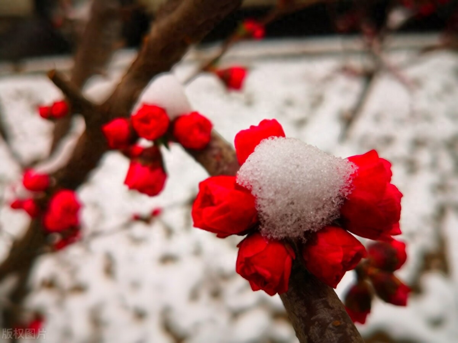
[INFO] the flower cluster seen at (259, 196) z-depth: 70 mm
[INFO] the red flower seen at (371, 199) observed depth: 67 mm
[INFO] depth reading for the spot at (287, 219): 70 mm
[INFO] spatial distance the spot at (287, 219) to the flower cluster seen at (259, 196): 6 mm
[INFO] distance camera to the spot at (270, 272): 66 mm
